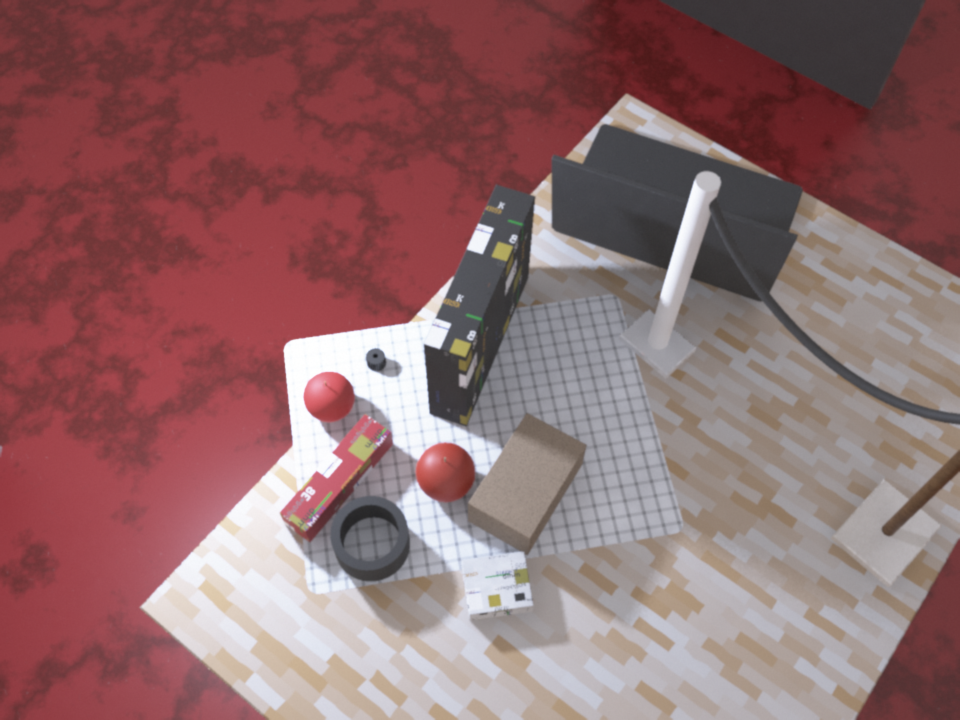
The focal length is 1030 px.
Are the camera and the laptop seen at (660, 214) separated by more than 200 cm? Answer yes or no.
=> no
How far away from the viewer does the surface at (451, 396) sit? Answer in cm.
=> It's 139 cm away.
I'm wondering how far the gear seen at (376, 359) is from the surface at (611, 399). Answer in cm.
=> Around 34 cm.
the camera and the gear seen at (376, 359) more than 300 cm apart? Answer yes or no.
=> no
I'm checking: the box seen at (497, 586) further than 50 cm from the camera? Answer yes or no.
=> yes
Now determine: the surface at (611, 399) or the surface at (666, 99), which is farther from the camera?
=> The surface at (666, 99), it's more distant.
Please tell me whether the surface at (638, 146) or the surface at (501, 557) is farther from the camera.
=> The farther one is the surface at (638, 146).
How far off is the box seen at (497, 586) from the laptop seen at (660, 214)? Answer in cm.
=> Just about 56 cm.
